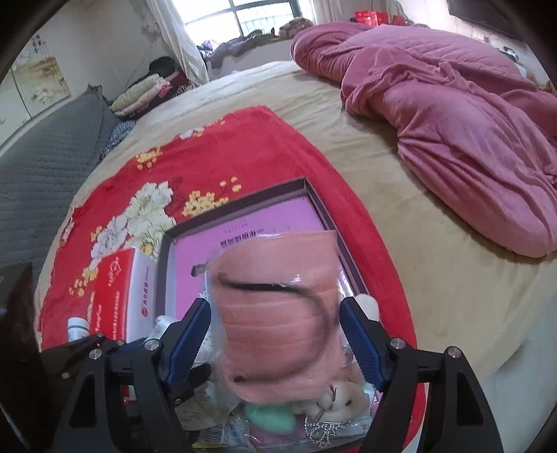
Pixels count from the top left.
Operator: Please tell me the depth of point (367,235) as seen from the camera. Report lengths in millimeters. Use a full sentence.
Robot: Seen from the camera, point (367,235) lies at a depth of 223mm.
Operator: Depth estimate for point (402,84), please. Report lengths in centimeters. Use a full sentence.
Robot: Along the camera's viewing axis, point (402,84) is 23.7cm out.
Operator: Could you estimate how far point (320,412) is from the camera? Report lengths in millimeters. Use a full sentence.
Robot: From where the picture was taken, point (320,412) is about 105mm away.
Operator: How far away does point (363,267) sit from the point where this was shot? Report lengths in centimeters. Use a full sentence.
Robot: The distance between the lens and point (363,267) is 20.7cm.
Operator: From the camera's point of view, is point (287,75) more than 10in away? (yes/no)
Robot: Yes
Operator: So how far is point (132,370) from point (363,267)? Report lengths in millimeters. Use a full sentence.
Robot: The straight-line distance between point (132,370) and point (363,267) is 210mm.
